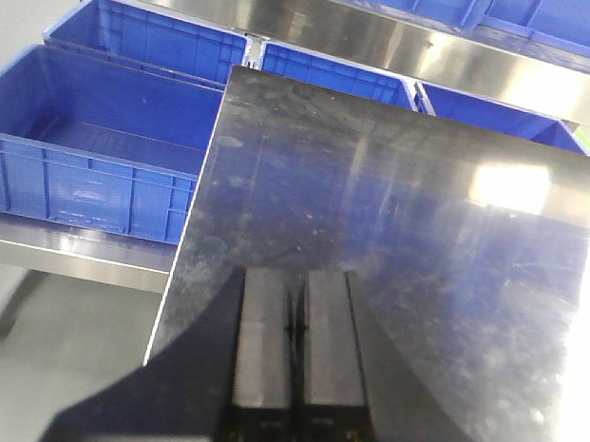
From the camera, how far is the point at x=491, y=18 (m)?

Roughly 0.66 m.

From the camera, how far is the point at x=124, y=225 (m)?

Roughly 0.82 m.

From the camera, how far is the point at x=498, y=382 (m)?

Roughly 0.32 m.

From the camera, how far is the point at x=501, y=144 (m)?

Roughly 0.60 m.

From the camera, how far is the point at x=98, y=377 (m)?

Roughly 1.08 m.

